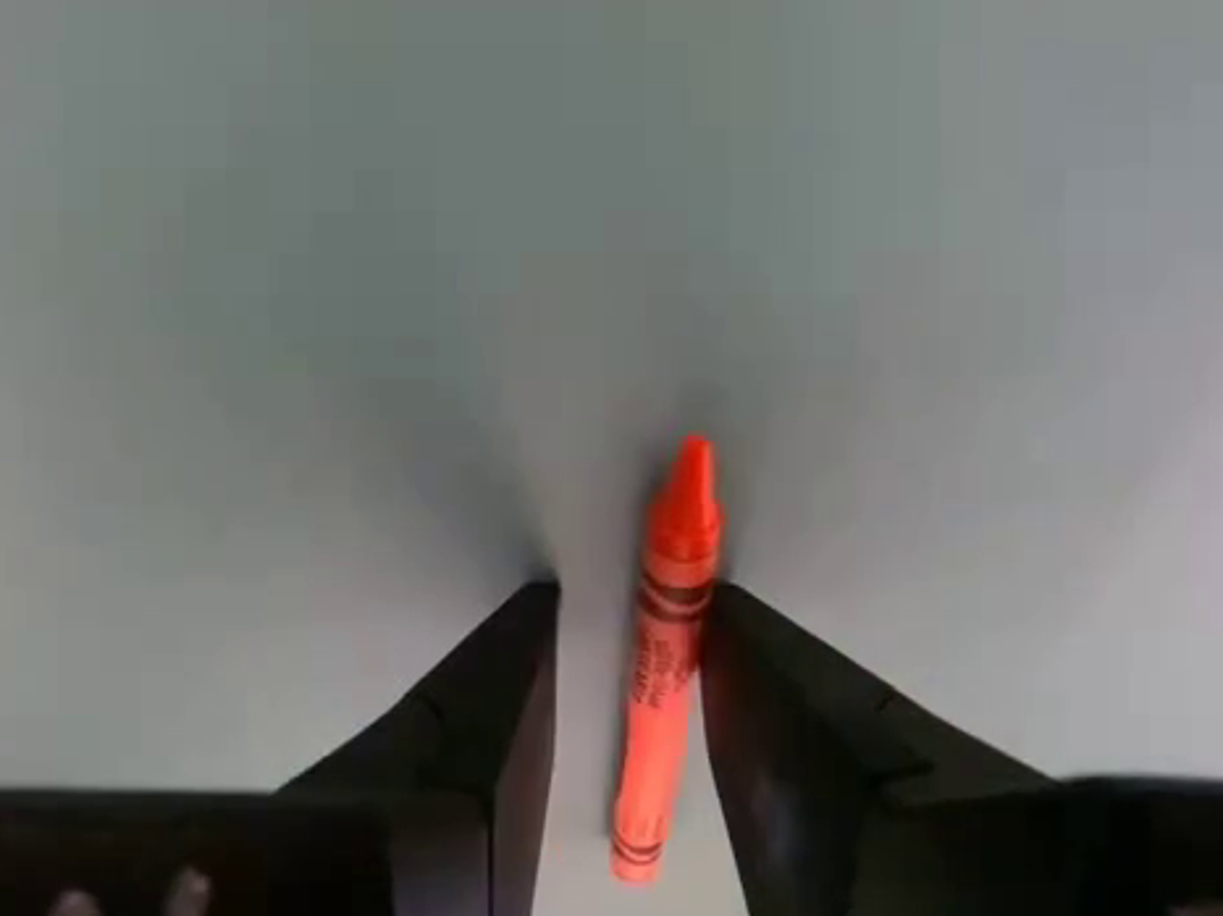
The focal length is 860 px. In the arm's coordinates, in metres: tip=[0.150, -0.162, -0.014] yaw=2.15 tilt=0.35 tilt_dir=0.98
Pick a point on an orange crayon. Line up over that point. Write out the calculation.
Orange crayon: at (657, 686)
Where the gripper would land: (612, 621)
Offset right in the image ≈ 0.005 m
Offset up in the image ≈ -0.003 m
Image right, in the arm's axes = (cos(yaw), sin(yaw)) = (cos(2.15), sin(2.15)) = (-0.547, 0.837)
Image up, in the arm's axes = (-sin(yaw), cos(yaw)) = (-0.837, -0.547)
Move = offset right * image right + offset up * image up = 0.005 * (-0.547, 0.837) + (-0.003) * (-0.837, -0.547) = (0.000, 0.006) m
New position = tip + move = (0.150, -0.162) + (0.000, 0.006) = (0.150, -0.156) m
Distance to move = sqrt(0.000^2 + 0.006^2) = 0.006 m
Lined up before moving (within 0.02 m)? 0.006 < 0.02, so yes
